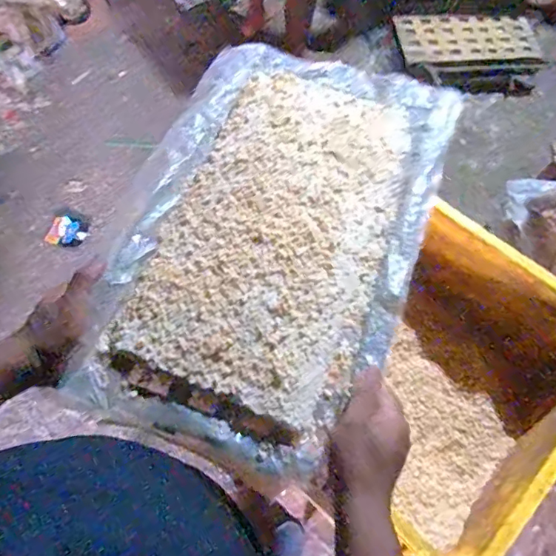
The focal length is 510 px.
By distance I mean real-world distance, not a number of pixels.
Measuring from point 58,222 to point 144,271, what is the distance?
1190mm

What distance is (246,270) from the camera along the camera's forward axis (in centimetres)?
54.9

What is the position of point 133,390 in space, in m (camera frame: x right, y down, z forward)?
(-0.153, 0.118, 0.531)

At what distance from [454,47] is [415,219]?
5.271 feet

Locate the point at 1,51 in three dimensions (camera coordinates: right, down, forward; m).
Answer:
(-0.983, -0.806, 1.746)

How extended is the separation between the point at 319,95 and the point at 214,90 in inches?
6.00

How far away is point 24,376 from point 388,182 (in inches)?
18.48

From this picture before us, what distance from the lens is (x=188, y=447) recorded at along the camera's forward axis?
517mm

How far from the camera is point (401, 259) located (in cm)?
58.5

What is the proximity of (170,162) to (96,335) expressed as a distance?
0.238 metres

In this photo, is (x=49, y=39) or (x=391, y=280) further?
(x=49, y=39)

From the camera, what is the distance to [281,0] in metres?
1.956

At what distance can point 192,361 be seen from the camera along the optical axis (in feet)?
1.712

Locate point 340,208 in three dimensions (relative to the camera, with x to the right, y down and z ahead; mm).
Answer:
(73, -82, 592)

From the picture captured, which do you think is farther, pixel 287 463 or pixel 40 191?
pixel 40 191

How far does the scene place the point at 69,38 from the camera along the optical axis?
1.903m

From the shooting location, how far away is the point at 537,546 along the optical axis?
3.028 feet

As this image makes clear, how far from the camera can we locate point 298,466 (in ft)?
1.650

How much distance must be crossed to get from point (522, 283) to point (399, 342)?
19.6cm

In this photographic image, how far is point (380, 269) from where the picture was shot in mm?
593

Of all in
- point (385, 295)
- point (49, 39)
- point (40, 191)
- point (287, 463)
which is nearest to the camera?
point (287, 463)

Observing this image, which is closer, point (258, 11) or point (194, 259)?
point (194, 259)

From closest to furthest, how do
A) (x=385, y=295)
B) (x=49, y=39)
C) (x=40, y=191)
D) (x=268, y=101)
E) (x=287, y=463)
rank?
(x=287, y=463), (x=385, y=295), (x=268, y=101), (x=40, y=191), (x=49, y=39)
